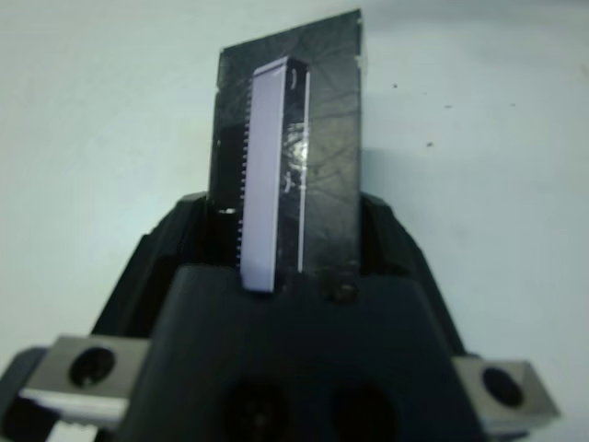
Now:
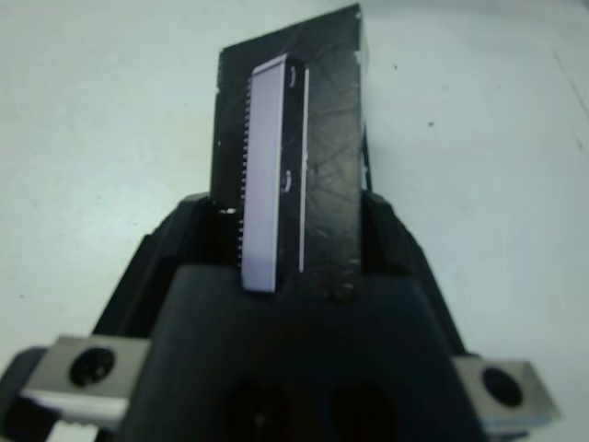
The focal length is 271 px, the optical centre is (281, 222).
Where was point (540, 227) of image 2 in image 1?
[537, 261]
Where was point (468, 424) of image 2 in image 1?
on the gripper
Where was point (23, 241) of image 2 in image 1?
[29, 250]
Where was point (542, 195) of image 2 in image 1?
[542, 225]
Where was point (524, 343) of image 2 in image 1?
hidden
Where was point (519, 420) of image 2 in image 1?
on the gripper
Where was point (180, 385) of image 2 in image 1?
on the gripper
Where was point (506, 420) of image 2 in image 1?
on the gripper
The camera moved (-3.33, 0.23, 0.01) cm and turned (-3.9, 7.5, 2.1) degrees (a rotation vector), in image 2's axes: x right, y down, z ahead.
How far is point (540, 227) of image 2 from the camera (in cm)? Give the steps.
Match in image 1: (537, 261)
Lens distortion: small
With the camera's turn undone = (537, 261) rotated by (3.9, -7.5, -2.1) degrees = (477, 232)
Shift in x = 477 - 540 = -63 px
Pixels from centre = 477 - 281 = 196 px
Depth = (focal length * move right - pixels from centre * move ahead) / shift = (271 * (-3.33) - 196 * 0.01) / (-63) = (-902.43 - 1.96) / (-63) = -904.39 / (-63) = 14.4 cm
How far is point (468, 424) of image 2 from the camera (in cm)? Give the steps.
Match in image 1: it moves with the camera, so can't triangulate
Depth by eye: about 3.8 cm
